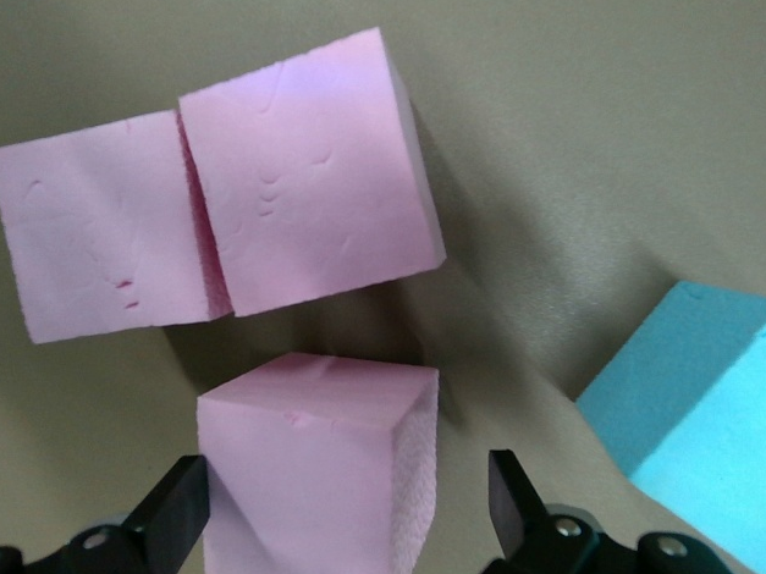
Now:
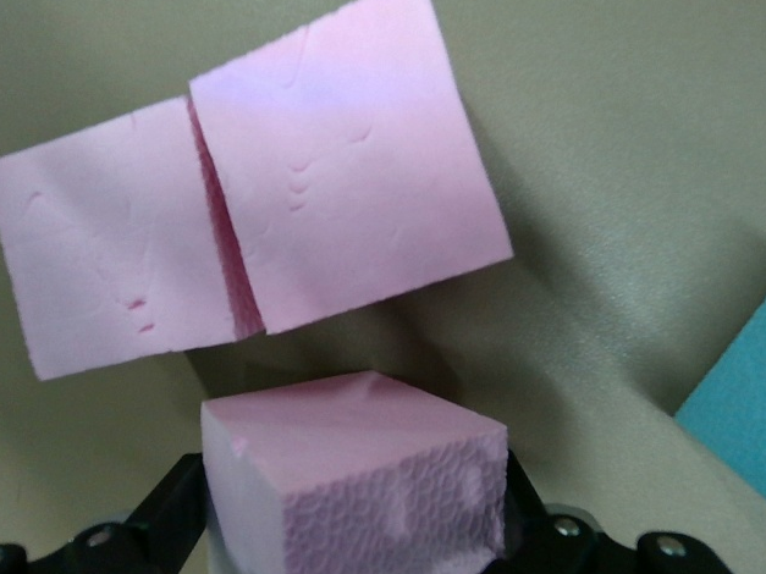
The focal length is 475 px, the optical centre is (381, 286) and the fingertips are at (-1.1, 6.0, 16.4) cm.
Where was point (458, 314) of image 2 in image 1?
[410, 300]
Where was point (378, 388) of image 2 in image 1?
[332, 368]
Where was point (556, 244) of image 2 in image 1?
[489, 250]
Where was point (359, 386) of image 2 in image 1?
[317, 366]
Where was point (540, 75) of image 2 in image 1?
[487, 104]
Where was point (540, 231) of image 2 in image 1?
[476, 238]
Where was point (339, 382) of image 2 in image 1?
[296, 359]
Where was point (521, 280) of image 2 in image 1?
[458, 278]
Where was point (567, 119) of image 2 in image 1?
[507, 144]
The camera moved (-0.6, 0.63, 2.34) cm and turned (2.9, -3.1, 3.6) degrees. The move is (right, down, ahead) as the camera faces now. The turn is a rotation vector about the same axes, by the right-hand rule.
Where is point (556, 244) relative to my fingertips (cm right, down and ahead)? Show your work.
Match in image 1: (489, 250)
Lens distortion: small
With the camera's turn undone = (489, 250) rotated by (-2.9, 3.1, -3.6) degrees = (514, 266)
Disparity in x = 514 - 556 = -42 px
Pixels from centre = 514 - 381 = 133 px
Depth = (focal length * move right - pixels from centre * move ahead) / disparity = (475 * (-0.6) - 133 * 2.34) / (-42) = (-285 - 311.22) / (-42) = -596.22 / (-42) = 14.2 cm
Right of the camera = (x - centre x) * depth / focal length = (556 - 381) * 14.2 / 475 = 5.2 cm
Down from the camera = (y - centre y) * depth / focal length = (244 - 286) * 14.2 / 475 = -1.3 cm
Offset = (right, down, depth) - fingertips = (5.2, -1.3, 14.2) - (-1.1, 6.0, 16.4) = (6.3, -7.3, -2.2) cm
Between the fingers? no
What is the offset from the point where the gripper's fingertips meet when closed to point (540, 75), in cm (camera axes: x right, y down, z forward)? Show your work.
Match in image 1: (487, 104)
Lens distortion: small
With the camera's turn undone = (487, 104) rotated by (-2.9, 3.1, -3.6) degrees = (501, 122)
Disparity in y = 122 - 75 = 47 px
Pixels from centre = 122 - 286 = -164 px
Depth = (focal length * move down - pixels from centre * move ahead) / disparity = (475 * 0.63 - (-164) * 2.34) / 47 = (299.25 - (-383.76)) / 47 = 683.01 / 47 = 14.5 cm
Right of the camera = (x - centre x) * depth / focal length = (540 - 381) * 14.5 / 475 = 4.9 cm
Down from the camera = (y - centre y) * depth / focal length = (75 - 286) * 14.5 / 475 = -6.4 cm
Offset = (right, down, depth) - fingertips = (4.9, -6.4, 14.5) - (-1.1, 6.0, 16.4) = (6.0, -12.4, -1.9) cm
Between the fingers? no
